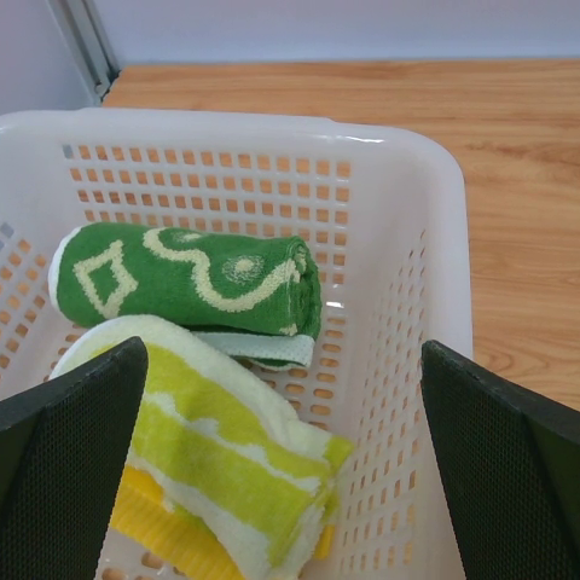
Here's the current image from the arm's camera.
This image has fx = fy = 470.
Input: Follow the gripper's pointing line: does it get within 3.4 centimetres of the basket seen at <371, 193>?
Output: No
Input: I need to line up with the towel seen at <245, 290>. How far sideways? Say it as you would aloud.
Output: Left: two centimetres
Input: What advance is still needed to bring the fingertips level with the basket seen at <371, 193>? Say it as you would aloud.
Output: Eleven centimetres
